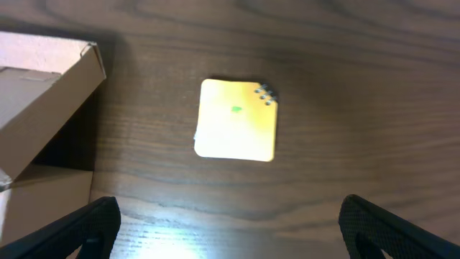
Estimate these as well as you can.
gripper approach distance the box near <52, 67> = 18.2 cm
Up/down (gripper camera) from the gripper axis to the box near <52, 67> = up
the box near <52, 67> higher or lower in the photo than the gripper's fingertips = higher
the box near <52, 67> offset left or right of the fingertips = left by 19.2 cm
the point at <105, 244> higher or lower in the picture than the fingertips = lower
